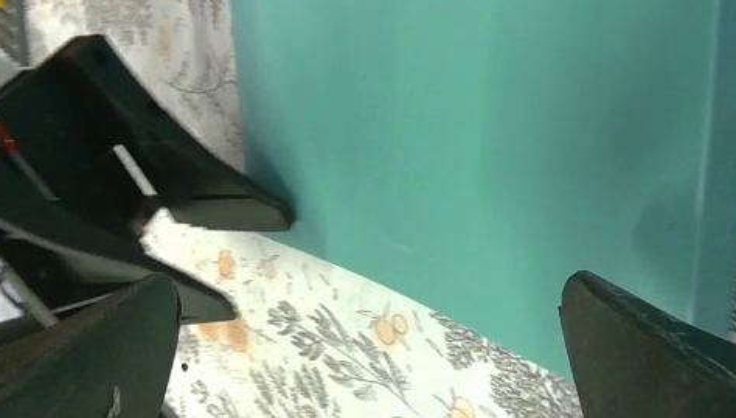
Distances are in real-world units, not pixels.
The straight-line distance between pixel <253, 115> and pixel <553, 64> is 17.7 cm.
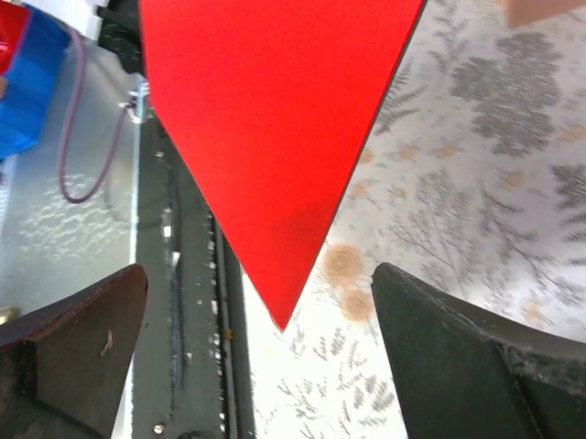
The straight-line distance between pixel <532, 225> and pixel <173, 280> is 36.3 cm.
